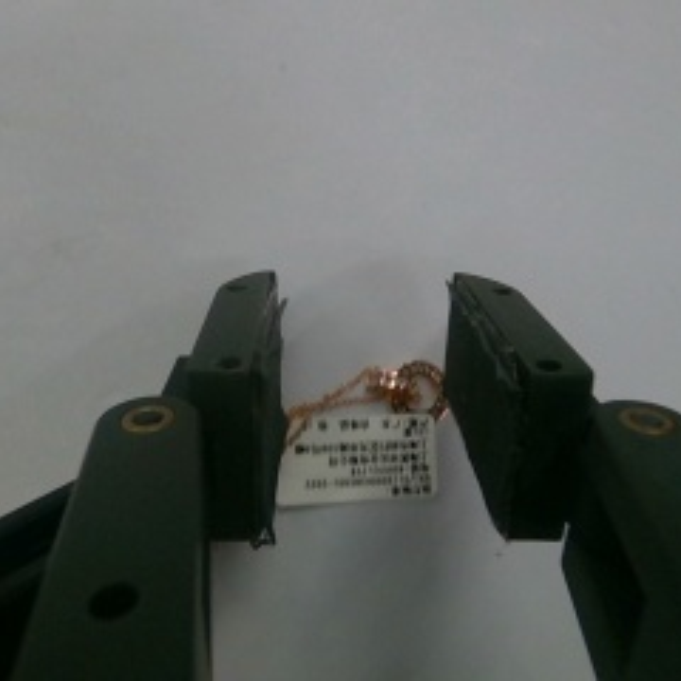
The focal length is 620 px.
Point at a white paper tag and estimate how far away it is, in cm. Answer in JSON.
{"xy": [361, 458], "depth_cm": 11.4}
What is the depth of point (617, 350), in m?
0.126
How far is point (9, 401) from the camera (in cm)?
10.9
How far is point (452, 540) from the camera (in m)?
0.112
